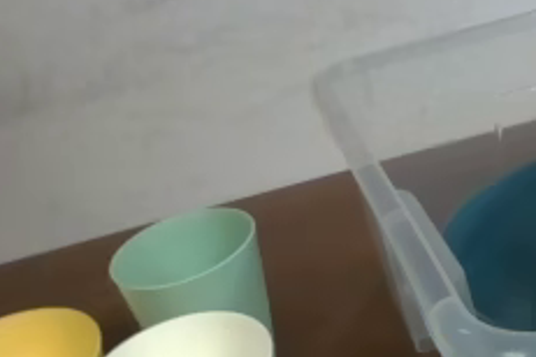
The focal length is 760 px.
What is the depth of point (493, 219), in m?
0.383
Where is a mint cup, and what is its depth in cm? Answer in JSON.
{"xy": [186, 246], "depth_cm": 40.1}
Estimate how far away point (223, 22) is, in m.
0.560
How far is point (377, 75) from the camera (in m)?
0.396
